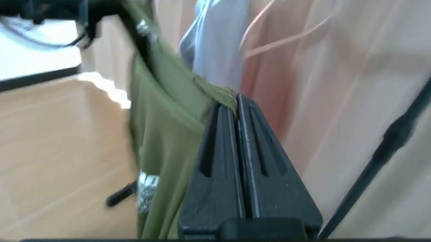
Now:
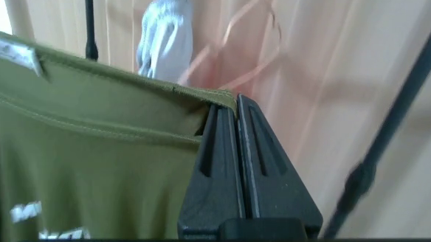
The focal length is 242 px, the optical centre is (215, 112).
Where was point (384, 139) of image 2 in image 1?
[429, 93]
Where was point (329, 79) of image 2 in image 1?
[376, 47]
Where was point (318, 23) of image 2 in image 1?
out of view
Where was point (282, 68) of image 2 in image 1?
[328, 35]
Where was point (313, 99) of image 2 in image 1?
[357, 67]
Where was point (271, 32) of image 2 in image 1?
out of view
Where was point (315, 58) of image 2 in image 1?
[364, 26]
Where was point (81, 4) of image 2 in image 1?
out of view
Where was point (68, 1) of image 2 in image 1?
out of view
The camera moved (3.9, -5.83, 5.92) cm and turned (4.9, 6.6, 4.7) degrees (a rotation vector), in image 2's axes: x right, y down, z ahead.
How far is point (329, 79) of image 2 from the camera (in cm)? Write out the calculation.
Same point in image 1: (376, 47)
Lens distortion: small
With the camera's turn undone = (376, 47) rotated by (-4.9, -6.6, -4.7) degrees = (331, 61)
Disparity in y = 61 - 79 = -18 px
Pixels from centre = 61 - 112 = -51 px
Depth = (focal length * move down - pixels from centre * move ahead) / disparity = (242 * (-5.83) - (-51) * 5.92) / (-18) = (-1410.86 - (-301.92)) / (-18) = -1108.94 / (-18) = 61.6 cm
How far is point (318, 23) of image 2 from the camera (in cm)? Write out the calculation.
Same point in image 1: out of view, so can't triangulate
Estimated depth ≈ 58.2 cm
